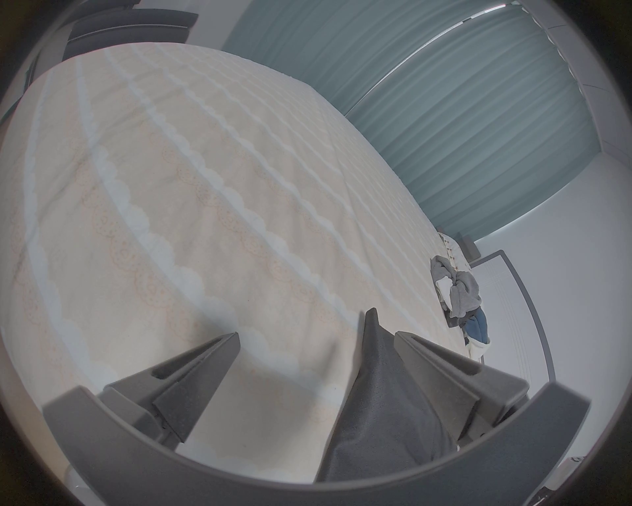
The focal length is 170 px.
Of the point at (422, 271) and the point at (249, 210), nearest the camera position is the point at (249, 210).
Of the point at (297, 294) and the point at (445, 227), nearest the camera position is the point at (297, 294).
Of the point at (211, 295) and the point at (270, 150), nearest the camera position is the point at (211, 295).
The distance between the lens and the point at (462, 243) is 1349mm.
